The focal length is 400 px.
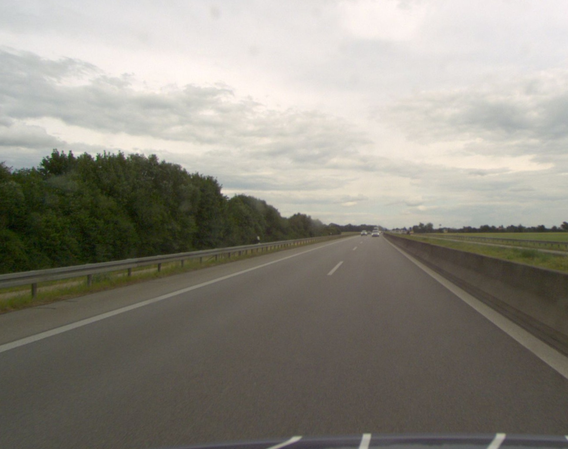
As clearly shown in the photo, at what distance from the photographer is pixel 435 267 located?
47.6 feet

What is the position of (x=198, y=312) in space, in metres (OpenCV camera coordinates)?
(-1.71, 1.91, 9.07)

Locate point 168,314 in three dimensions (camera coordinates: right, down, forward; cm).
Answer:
(-230, 193, 907)

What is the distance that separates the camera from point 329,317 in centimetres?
761

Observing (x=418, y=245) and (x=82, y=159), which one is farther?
(x=82, y=159)

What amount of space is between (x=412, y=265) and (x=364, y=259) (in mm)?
5573

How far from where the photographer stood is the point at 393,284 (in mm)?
11486

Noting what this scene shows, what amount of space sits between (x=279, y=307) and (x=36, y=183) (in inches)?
1885

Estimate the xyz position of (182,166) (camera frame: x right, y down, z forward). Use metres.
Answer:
(-14.75, -8.83, 66.84)

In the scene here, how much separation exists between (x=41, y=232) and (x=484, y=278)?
44531mm

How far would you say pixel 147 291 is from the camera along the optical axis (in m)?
13.1

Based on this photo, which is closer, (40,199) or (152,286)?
(152,286)

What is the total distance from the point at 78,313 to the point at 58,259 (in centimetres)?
3814

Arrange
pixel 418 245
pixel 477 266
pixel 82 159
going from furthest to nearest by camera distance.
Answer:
pixel 82 159, pixel 418 245, pixel 477 266

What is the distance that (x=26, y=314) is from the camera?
10253 millimetres

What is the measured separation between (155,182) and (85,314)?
58688mm

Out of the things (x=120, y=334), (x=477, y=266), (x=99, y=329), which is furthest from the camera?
(x=477, y=266)

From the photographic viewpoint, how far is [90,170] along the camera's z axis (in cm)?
5627

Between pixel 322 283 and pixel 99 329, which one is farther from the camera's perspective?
pixel 322 283

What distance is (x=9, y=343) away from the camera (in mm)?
7475

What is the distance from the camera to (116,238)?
5109 centimetres

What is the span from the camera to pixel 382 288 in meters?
10.9

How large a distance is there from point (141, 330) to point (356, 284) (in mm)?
6293
